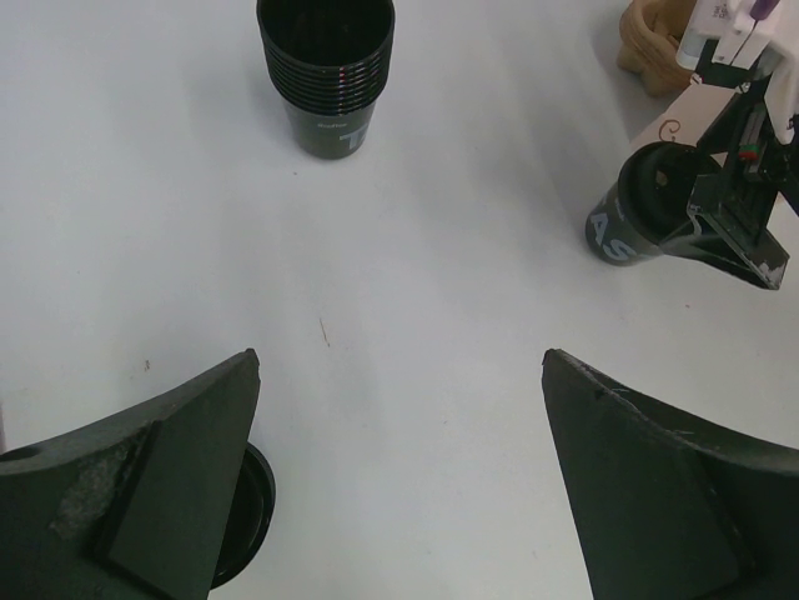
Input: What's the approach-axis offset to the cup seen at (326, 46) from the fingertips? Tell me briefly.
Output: About 11.8 inches along the axis.
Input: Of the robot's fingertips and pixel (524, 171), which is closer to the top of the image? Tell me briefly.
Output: Pixel (524, 171) is nearer the top of the image than the robot's fingertips.
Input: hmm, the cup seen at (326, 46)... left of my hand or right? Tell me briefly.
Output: Easy: left.
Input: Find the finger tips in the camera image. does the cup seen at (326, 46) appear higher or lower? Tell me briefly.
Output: The cup seen at (326, 46) is higher in the camera image.
